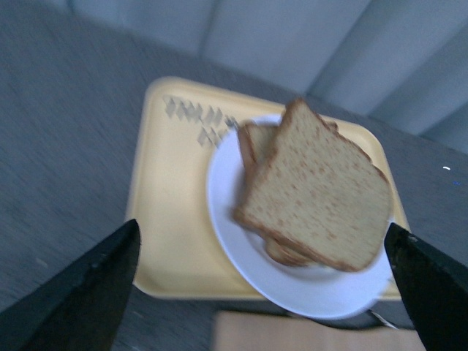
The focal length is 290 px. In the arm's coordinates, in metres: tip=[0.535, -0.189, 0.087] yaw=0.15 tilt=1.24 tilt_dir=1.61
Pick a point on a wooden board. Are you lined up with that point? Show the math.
Wooden board: at (238, 330)
Going straight down, the gripper lands at: (176, 333)
Error right in the image ~ 0.045 m
Error up in the image ~ 0.002 m
Image right, in the arm's axes = (cos(yaw), sin(yaw)) = (cos(0.15), sin(0.15)) = (0.989, 0.149)
Image up, in the arm's axes = (-sin(yaw), cos(yaw)) = (-0.149, 0.989)
Move = error right * image right + error up * image up = 0.045 * (0.989, 0.149) + 0.002 * (-0.149, 0.989) = (0.044, 0.009) m
Goal = tip + move = (0.535, -0.189) + (0.044, 0.009) = (0.579, -0.180) m
Length of the move = sqrt(0.044**2 + 0.009**2) = 0.045 m
Lined up (within 0.02 m)? 0.045 >= 0.02, so no
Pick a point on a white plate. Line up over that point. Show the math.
White plate: at (324, 292)
Going straight down, the gripper lands at: (176, 333)
Error right in the image ~ 0.120 m
Error up in the image ~ 0.036 m
Image right, in the arm's axes = (cos(yaw), sin(yaw)) = (cos(0.15), sin(0.15)) = (0.989, 0.149)
Image up, in the arm's axes = (-sin(yaw), cos(yaw)) = (-0.149, 0.989)
Move = error right * image right + error up * image up = 0.120 * (0.989, 0.149) + 0.036 * (-0.149, 0.989) = (0.113, 0.053) m
Goal = tip + move = (0.535, -0.189) + (0.113, 0.053) = (0.648, -0.136) m
Length of the move = sqrt(0.113**2 + 0.053**2) = 0.125 m
Lined up already (within 0.02 m)? 0.125 >= 0.02, so no
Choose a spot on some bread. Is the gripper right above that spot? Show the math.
Bread: at (317, 197)
Going straight down, the gripper lands at: (176, 333)
Error right in the image ~ 0.091 m
Error up in the image ~ 0.094 m
Image right, in the arm's axes = (cos(yaw), sin(yaw)) = (cos(0.15), sin(0.15)) = (0.989, 0.149)
Image up, in the arm's axes = (-sin(yaw), cos(yaw)) = (-0.149, 0.989)
Move = error right * image right + error up * image up = 0.091 * (0.989, 0.149) + 0.094 * (-0.149, 0.989) = (0.076, 0.107) m
Goal = tip + move = (0.535, -0.189) + (0.076, 0.107) = (0.611, -0.082) m
Length of the move = sqrt(0.076**2 + 0.107**2) = 0.131 m
Lined up (within 0.02 m)? 0.131 >= 0.02, so no
